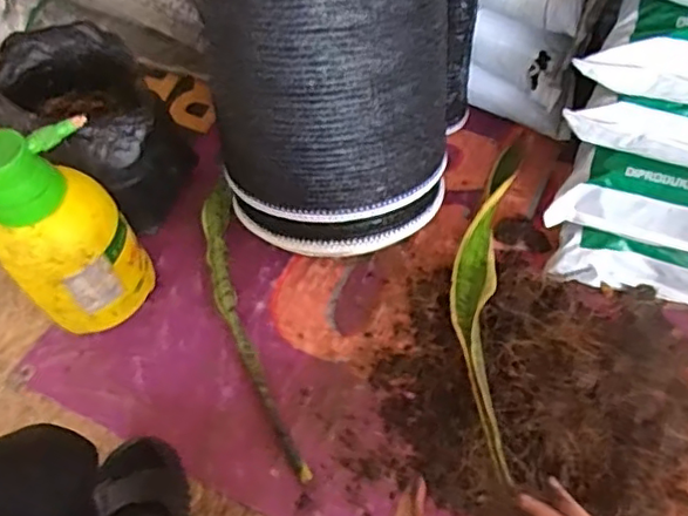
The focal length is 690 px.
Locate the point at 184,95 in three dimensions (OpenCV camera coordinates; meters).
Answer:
(-0.228, -0.232, 0.998)

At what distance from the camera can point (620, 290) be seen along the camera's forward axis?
0.803 metres

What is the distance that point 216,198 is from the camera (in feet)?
2.919

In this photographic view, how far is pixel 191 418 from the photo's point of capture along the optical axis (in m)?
0.777

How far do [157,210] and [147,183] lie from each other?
42 millimetres

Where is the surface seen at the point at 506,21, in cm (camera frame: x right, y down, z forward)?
(19.6, -28.3, 82.3)

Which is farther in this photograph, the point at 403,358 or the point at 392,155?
the point at 403,358

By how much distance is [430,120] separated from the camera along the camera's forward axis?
28.38 inches

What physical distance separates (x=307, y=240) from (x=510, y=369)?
0.260m

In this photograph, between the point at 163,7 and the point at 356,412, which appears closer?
the point at 356,412

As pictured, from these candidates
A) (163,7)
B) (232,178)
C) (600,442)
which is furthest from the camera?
(163,7)

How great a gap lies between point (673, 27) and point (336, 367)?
48.8 centimetres

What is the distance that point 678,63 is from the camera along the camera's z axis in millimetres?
630

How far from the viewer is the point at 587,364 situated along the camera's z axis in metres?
0.727

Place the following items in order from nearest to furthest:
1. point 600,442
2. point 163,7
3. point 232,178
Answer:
point 600,442 → point 232,178 → point 163,7

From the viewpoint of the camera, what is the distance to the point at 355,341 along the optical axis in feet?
2.627

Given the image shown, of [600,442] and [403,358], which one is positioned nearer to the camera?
[600,442]

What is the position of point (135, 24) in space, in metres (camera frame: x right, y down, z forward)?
(-0.298, -0.334, 1.001)

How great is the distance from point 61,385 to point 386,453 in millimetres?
373

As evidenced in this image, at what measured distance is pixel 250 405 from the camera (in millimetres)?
769

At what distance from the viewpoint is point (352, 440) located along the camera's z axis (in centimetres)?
73.8

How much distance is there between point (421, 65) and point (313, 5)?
0.131 meters

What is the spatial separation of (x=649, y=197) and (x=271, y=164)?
0.402m
